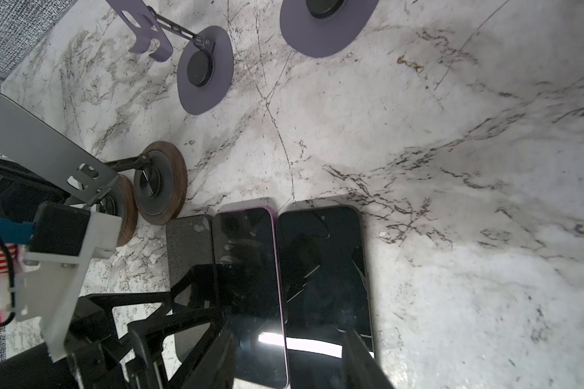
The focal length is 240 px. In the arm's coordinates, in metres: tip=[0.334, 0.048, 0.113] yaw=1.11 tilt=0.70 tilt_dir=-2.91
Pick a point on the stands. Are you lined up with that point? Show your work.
Stands: pixel (204, 71)
Where the gripper would land if lowered vertically: (343, 288)
Gap right in the picture ≈ -0.139 m
Gap up in the picture ≈ 0.189 m
Picture right, in the arm's axes = (cos(yaw), sin(yaw)) = (cos(1.11), sin(1.11)) = (0.445, 0.896)
Picture up, in the arm's axes = (-sin(yaw), cos(yaw)) = (-0.896, 0.445)
Move = gap right * picture right + gap up * picture up = -0.139 * (0.445, 0.896) + 0.189 * (-0.896, 0.445) = (-0.231, -0.040) m
New position = tip + move = (0.334, 0.048) + (-0.231, -0.040) = (0.103, 0.008) m
Length of the move = sqrt((-0.231)^2 + (-0.040)^2) = 0.234 m
Lined up (within 0.02 m)? 0.234 >= 0.02, so no
